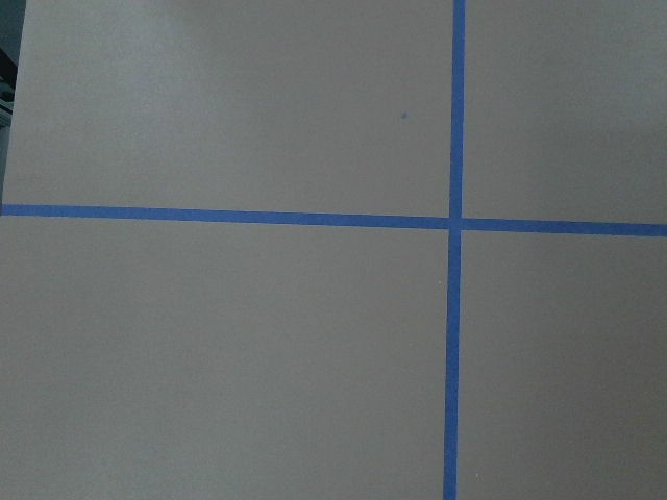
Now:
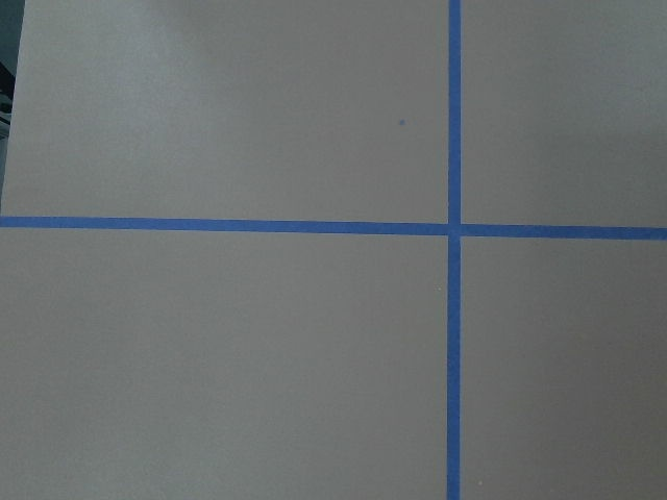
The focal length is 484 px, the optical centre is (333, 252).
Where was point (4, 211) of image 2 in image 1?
[5, 200]
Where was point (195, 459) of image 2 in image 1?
[194, 449]
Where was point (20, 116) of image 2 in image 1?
[22, 104]
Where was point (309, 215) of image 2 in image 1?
[310, 207]
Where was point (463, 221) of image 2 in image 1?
[463, 215]
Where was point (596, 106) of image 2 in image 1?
[598, 102]
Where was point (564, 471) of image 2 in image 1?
[560, 464]
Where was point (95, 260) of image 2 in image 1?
[96, 250]
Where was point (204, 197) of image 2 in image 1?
[206, 188]
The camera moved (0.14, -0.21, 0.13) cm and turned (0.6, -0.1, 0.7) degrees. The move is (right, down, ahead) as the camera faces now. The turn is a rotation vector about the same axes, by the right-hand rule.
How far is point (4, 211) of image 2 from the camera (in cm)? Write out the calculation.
Match in image 1: (5, 200)
Lens distortion: small
With the camera's turn undone = (5, 200) rotated by (-0.6, 0.1, -0.7) degrees = (6, 209)
Shift in x = 6 - 4 = 2 px, too small to triangulate
Depth by eye ≈ 42.8 cm
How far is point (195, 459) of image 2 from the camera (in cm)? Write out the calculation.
Match in image 1: (194, 449)
Lens distortion: small
With the camera's turn undone = (194, 449) rotated by (-0.6, 0.1, -0.7) degrees = (197, 457)
Shift in x = 197 - 195 = 2 px, too small to triangulate
Depth by eye ≈ 39.0 cm
